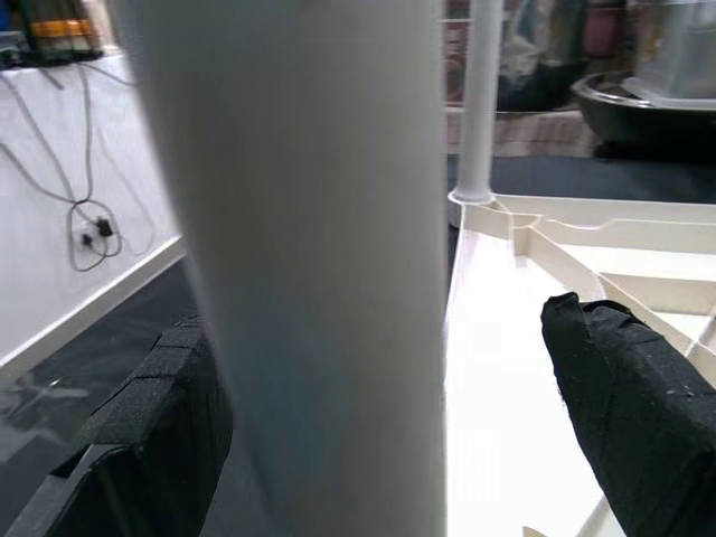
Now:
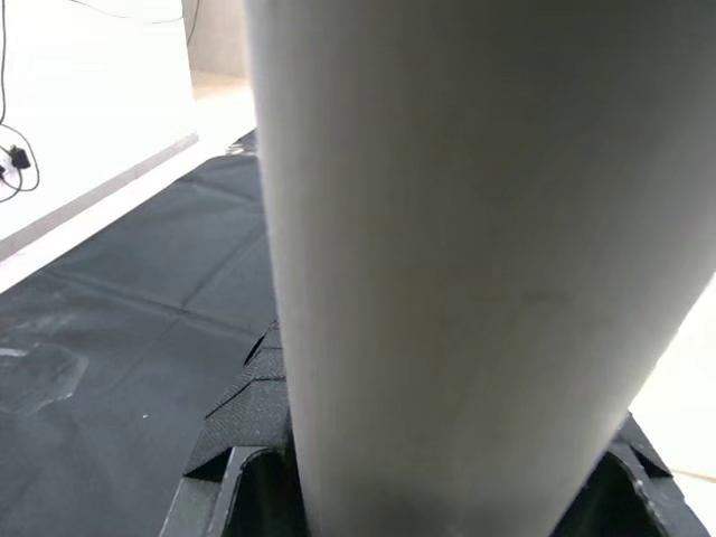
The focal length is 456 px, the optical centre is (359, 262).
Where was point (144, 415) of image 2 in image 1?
hidden
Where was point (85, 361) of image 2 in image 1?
hidden
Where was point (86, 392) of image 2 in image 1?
hidden
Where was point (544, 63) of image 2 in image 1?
out of view
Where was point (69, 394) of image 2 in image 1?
hidden
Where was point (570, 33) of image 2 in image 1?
out of view
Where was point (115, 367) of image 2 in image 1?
hidden
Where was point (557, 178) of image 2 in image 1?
out of view
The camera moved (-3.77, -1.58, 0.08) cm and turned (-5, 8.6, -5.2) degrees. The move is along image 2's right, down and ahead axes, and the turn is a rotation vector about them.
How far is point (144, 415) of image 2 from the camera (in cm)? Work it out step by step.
Same point in image 1: hidden, so can't triangulate
Depth ~ 31.6 cm
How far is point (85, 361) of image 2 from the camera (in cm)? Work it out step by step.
Same point in image 1: hidden, so can't triangulate
Depth ~ 34.7 cm
